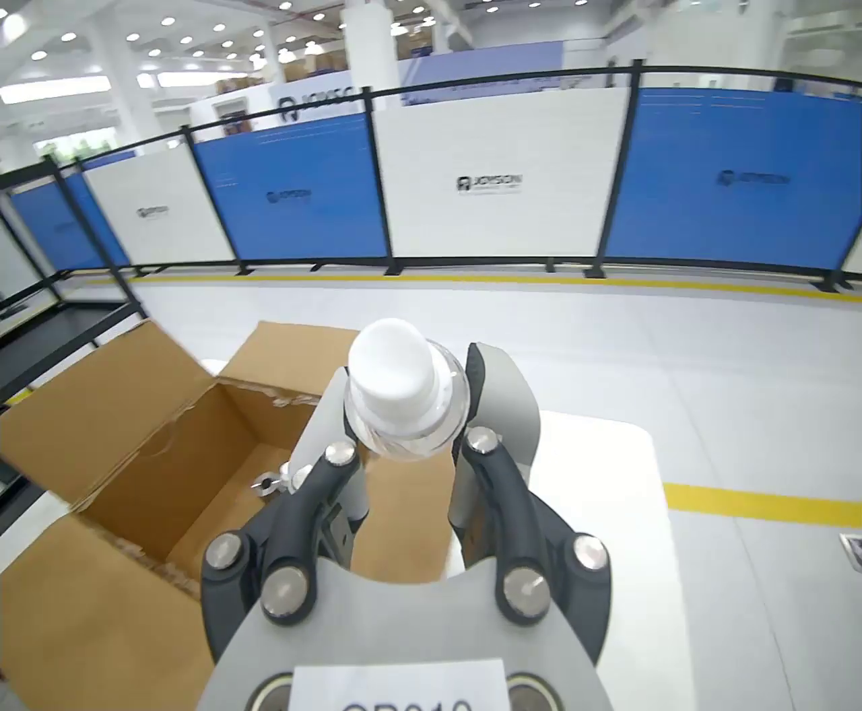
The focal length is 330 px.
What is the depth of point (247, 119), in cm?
214.4
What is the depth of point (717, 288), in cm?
192.1
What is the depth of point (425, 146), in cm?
205.3
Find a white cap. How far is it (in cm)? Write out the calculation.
Pixel: (405, 381)
Edge pixels: (393, 318), (405, 435)
Apparent size = √((405 − 393)² + (435 − 318)²) = 118 px
Physical size ≈ 3.6 cm
Distance from the camera = focal length × physical size / apparent size = 330 × 3.6 / 118 = 10.1 cm
